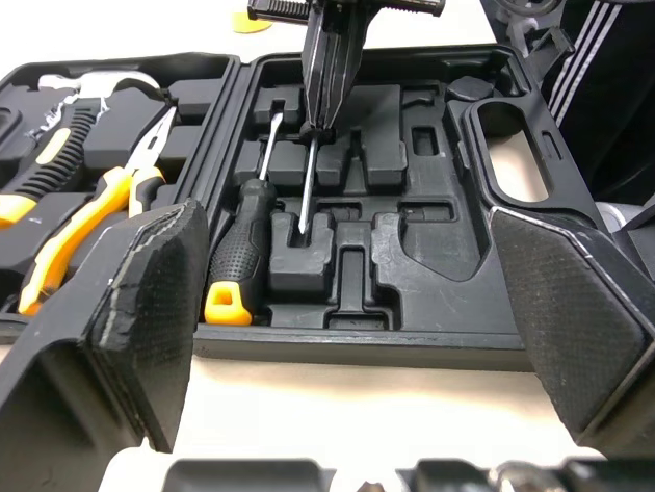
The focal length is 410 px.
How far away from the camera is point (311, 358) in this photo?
0.176 metres

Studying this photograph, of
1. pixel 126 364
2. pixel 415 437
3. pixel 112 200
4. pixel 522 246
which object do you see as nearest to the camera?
pixel 126 364

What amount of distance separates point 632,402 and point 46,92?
1.209 feet

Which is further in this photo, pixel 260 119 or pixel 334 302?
pixel 260 119

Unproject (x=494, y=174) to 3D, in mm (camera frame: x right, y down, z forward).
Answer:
(86, -37, 209)

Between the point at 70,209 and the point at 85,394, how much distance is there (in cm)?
19.3

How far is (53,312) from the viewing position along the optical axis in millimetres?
57

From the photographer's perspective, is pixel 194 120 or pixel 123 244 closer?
pixel 123 244

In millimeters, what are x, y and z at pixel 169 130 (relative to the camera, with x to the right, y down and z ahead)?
(-98, -72, 253)

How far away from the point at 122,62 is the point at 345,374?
27.7 cm

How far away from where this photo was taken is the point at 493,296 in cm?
17.4

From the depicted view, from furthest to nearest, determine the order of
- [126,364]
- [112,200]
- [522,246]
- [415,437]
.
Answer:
1. [112,200]
2. [415,437]
3. [522,246]
4. [126,364]

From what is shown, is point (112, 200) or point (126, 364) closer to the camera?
point (126, 364)

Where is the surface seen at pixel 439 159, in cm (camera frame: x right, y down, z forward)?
(6.7, -5.2, 24.4)

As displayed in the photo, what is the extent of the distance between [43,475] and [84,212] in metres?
0.186

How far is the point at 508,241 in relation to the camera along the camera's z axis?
0.305 ft

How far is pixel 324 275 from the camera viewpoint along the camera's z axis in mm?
187

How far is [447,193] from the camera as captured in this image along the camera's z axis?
0.227 m

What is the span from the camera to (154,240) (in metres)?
0.069

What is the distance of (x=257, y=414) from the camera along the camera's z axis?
17.0 centimetres

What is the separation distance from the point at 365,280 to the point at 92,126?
8.08 inches

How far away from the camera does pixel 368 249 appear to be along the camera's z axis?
205 mm

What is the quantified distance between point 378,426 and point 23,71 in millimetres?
359
